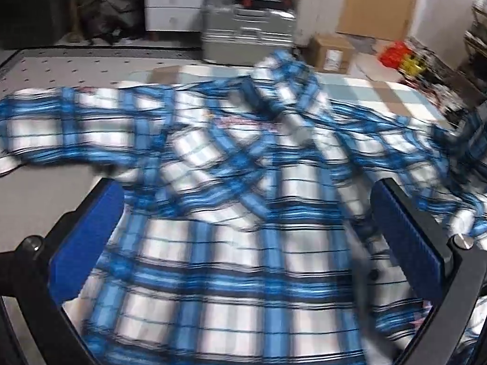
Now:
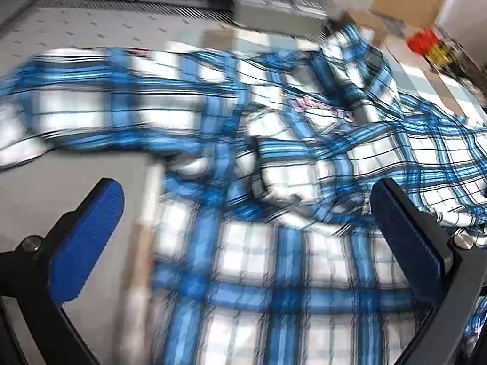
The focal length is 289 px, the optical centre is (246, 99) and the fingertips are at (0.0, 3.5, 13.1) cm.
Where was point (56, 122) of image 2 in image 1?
[24, 143]
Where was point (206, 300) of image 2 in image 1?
[130, 281]
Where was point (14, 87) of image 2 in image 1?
out of view
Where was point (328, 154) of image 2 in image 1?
[250, 161]
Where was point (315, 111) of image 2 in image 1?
[238, 127]
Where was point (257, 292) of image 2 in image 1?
[174, 276]
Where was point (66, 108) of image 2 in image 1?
[30, 132]
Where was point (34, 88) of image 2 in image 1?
[6, 118]
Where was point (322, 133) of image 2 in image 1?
[242, 144]
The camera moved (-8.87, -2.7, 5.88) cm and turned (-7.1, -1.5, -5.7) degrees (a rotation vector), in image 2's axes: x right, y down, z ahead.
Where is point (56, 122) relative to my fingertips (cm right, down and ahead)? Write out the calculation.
Same point in image 1: (24, 143)
Lens distortion: too large to triangulate
Depth by eye ≈ 20.4 cm
Right of the camera ≈ -15.9 cm
Down from the camera ≈ 2.0 cm
Offset = (right, down, depth) − fingertips = (-15.9, 2.0, 20.4) − (0.0, 3.5, 13.1) = (-15.9, -1.5, 7.3) cm
Would the fingertips close on that exact spot? no
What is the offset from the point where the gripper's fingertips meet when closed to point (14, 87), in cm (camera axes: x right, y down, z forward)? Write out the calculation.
Same point in image 1: out of view, so can't triangulate
Depth by eye ≈ 18.2 cm
Right of the camera ≈ -19.1 cm
Down from the camera ≈ -1.0 cm
Offset = (right, down, depth) − fingertips = (-19.1, -1.0, 18.2) − (0.0, 3.5, 13.1) = (-19.1, -4.5, 5.1) cm
Would the fingertips close on that exact spot? no
